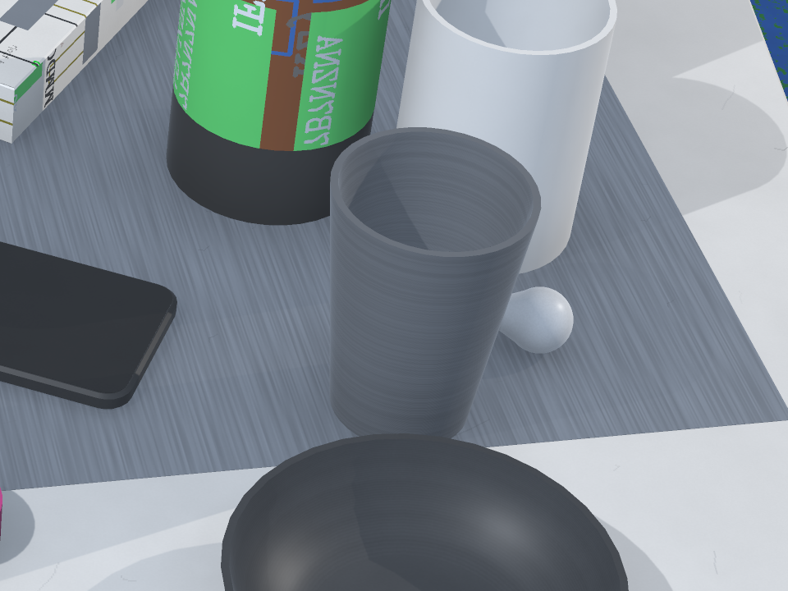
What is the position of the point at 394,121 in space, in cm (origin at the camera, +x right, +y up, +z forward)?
(0.0, 8.0, 127.0)

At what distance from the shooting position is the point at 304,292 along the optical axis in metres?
1.166

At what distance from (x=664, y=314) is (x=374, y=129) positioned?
16.9 centimetres

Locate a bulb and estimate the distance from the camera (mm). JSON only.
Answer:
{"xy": [538, 319], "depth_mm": 1136}

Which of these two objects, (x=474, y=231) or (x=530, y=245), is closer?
(x=474, y=231)

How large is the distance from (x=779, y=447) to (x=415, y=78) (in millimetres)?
214

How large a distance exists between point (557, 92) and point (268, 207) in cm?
14.1

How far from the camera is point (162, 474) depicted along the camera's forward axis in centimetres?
106.9

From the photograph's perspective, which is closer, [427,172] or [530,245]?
[427,172]

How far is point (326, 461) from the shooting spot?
1041mm

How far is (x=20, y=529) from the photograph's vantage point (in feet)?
3.401

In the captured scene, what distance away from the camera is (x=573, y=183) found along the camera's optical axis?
3.881 ft

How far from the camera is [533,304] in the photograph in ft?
3.734

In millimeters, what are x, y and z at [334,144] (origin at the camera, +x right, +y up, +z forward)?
(-25, 64, 1183)

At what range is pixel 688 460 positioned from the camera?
1.115 meters

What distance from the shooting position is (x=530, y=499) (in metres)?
1.046

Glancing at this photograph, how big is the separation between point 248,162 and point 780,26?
6.682ft
